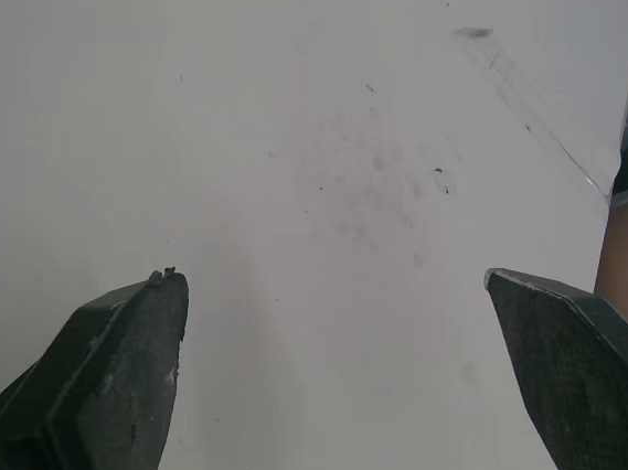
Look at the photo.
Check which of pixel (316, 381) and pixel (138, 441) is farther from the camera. Pixel (316, 381).
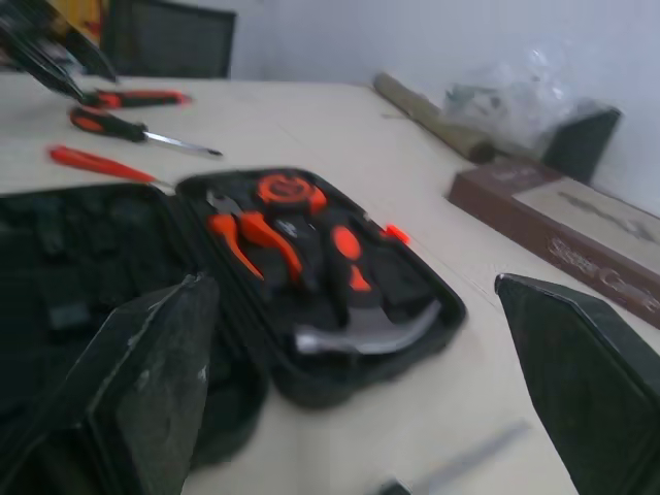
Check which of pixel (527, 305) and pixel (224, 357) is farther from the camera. Pixel (224, 357).
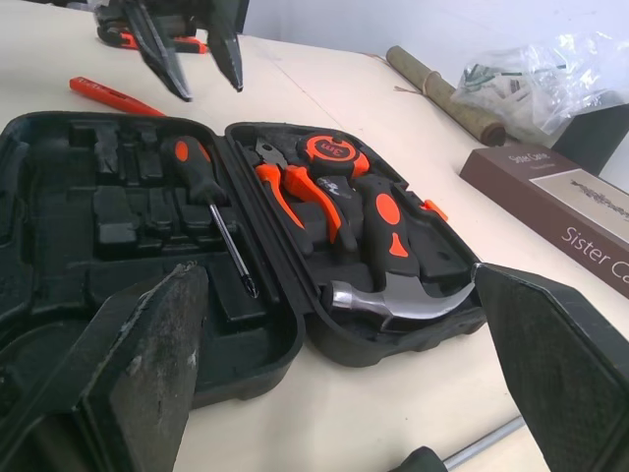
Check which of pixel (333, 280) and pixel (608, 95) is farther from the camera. Pixel (608, 95).
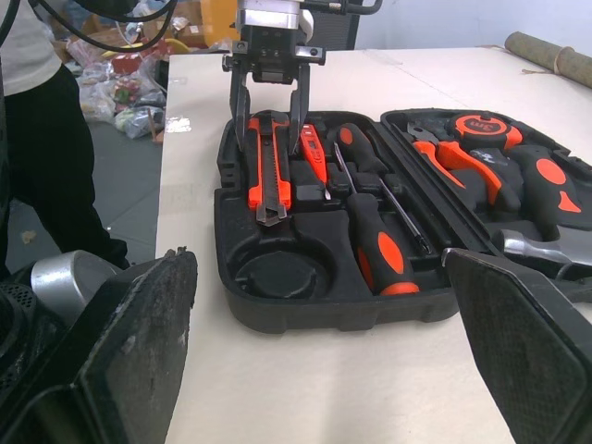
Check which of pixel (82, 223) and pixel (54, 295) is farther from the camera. Pixel (82, 223).
